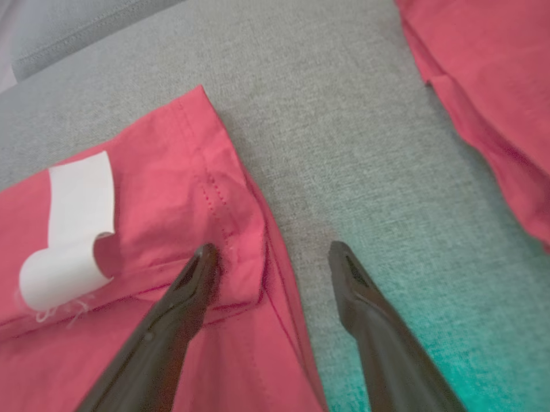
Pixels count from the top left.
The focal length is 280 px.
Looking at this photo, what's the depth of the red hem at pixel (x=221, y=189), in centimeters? 10.3 cm.
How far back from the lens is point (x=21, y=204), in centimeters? 11.8 cm.
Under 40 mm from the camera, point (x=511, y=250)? No.
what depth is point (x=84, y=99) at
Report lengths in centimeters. 17.9 cm.
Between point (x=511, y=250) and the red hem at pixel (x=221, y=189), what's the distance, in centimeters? 9.6 cm.
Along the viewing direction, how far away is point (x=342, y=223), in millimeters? 101 mm.
